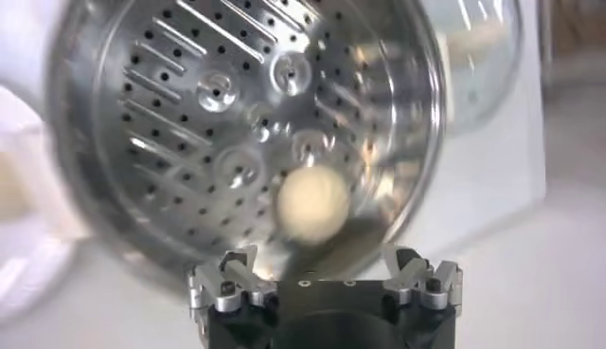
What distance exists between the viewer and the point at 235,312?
14.2 cm

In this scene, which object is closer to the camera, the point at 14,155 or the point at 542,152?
the point at 14,155

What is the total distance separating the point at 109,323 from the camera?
1.363ft

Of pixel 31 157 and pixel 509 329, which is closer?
pixel 31 157

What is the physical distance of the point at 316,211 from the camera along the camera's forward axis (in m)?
0.286

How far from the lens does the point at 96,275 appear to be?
402 mm

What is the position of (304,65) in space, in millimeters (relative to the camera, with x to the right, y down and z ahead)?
(-2, -108, 301)

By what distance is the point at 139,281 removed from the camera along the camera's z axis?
420mm

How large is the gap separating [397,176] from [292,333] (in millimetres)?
219

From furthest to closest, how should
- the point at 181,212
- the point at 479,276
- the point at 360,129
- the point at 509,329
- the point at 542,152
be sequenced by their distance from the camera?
the point at 542,152 → the point at 479,276 → the point at 509,329 → the point at 360,129 → the point at 181,212

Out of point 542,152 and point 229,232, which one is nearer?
point 229,232

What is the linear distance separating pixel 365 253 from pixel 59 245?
365 mm

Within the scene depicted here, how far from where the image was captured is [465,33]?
18.22 inches

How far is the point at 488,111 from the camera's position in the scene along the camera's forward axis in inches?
22.06

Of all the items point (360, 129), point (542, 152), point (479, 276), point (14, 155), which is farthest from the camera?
point (542, 152)

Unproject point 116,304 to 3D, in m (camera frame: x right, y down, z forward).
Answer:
(-0.253, 0.168, 0.415)

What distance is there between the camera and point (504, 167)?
586mm

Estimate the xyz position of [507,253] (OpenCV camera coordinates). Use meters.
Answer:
(0.350, 0.131, 0.543)

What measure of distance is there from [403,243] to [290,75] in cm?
36.4

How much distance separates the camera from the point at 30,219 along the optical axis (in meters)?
0.366

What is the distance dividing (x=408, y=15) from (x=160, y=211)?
272 millimetres

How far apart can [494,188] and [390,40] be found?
418 millimetres

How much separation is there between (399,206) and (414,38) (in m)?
0.149
